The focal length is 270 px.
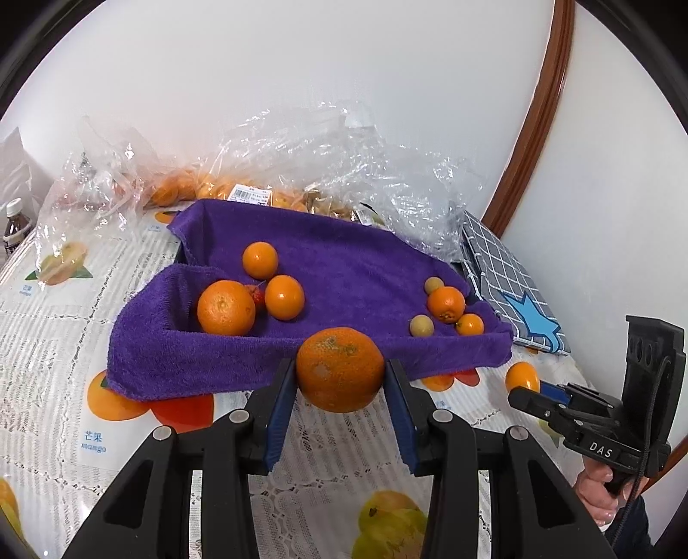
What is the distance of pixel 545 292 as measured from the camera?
536 millimetres

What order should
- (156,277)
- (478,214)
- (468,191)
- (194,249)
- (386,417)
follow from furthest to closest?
1. (478,214)
2. (468,191)
3. (194,249)
4. (386,417)
5. (156,277)

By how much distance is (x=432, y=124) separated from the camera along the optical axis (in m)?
0.457

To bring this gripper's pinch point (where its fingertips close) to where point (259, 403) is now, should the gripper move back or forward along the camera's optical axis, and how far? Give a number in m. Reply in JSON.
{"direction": "back", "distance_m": 0.046}

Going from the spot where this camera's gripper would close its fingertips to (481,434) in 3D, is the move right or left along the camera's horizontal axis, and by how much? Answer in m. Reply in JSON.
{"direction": "right", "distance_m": 0.047}

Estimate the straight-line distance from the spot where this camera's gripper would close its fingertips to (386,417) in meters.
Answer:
0.073

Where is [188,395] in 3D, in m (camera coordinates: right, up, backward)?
(-0.089, -0.056, -0.129)

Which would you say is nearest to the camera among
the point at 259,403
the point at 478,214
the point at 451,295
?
the point at 259,403

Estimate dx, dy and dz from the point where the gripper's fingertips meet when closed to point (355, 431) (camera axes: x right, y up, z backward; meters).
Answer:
(0.010, -0.051, -0.027)

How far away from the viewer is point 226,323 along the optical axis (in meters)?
0.153

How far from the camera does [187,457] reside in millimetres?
62

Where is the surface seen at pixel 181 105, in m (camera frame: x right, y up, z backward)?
(-0.260, 0.317, -0.286)

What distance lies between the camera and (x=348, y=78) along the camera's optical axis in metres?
0.352

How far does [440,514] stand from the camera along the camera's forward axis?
0.136ft

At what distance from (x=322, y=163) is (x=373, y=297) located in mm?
254

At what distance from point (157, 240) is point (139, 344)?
0.172 meters

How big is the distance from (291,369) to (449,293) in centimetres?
21.9

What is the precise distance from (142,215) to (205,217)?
9.7cm

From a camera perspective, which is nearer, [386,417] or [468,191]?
[386,417]

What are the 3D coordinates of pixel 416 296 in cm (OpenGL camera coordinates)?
(9.2, 0.3, -31.1)

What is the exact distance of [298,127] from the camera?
1.134 ft

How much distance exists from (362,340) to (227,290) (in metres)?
0.096

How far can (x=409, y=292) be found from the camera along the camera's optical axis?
0.312 metres

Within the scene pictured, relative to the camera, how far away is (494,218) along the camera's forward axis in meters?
0.645

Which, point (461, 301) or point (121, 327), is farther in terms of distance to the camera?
point (461, 301)

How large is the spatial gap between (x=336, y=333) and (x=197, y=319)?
0.357 ft
